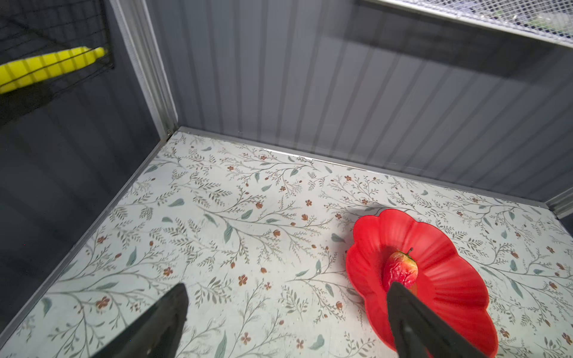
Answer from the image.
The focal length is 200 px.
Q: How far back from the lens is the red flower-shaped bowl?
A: Looks like 386 millimetres.
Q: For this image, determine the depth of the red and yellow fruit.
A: It's roughly 362 millimetres from the lens.
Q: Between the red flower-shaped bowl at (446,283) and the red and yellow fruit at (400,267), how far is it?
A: About 112 millimetres, straight-line.
